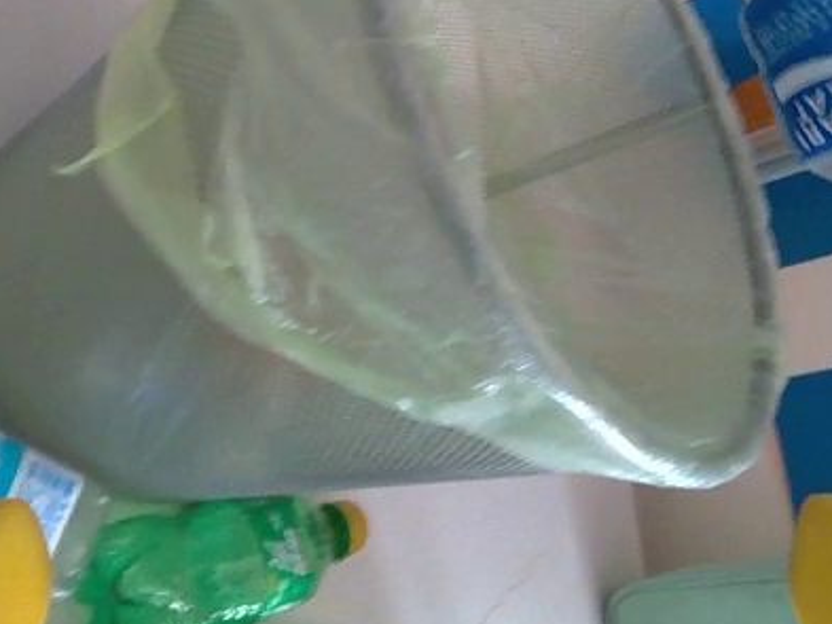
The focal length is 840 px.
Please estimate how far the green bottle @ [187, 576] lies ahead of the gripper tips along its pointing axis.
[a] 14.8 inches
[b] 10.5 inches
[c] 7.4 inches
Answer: c
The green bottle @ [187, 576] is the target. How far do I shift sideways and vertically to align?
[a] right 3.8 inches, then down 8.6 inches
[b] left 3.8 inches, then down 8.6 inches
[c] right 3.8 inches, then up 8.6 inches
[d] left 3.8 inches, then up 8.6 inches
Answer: b
